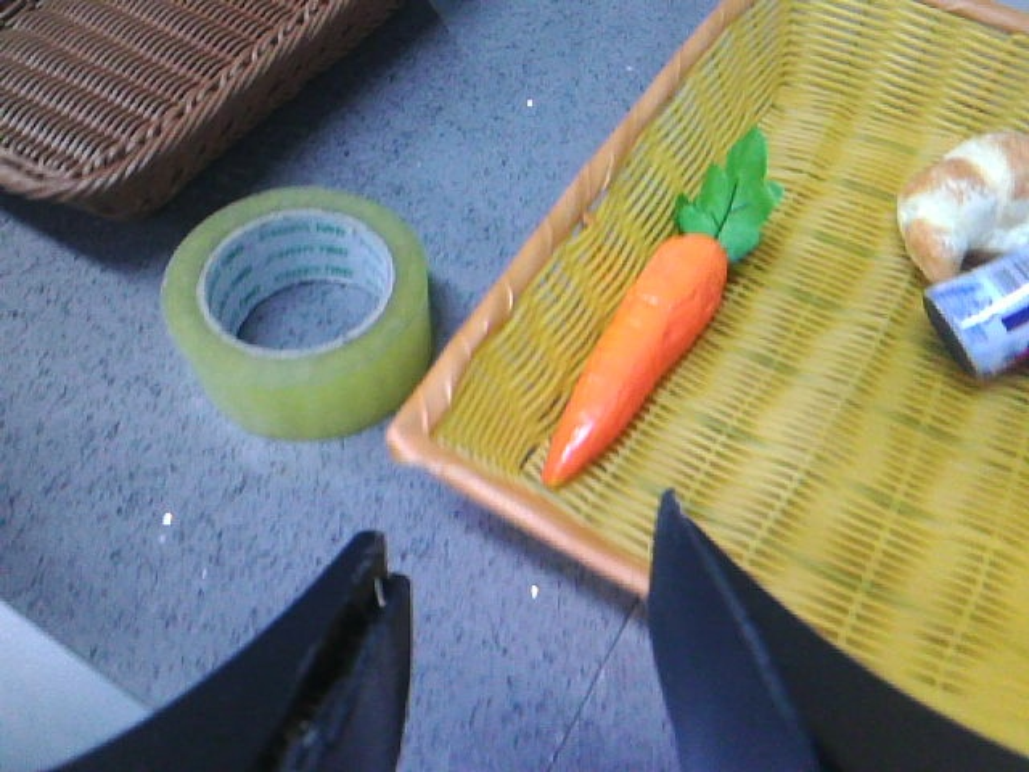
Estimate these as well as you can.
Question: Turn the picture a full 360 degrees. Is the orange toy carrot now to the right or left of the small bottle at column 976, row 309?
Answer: Left.

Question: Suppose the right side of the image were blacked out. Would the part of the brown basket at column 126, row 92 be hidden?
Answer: No.

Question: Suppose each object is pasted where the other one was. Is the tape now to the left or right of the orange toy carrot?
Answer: Right.

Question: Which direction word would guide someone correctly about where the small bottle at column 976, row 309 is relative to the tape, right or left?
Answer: Right.

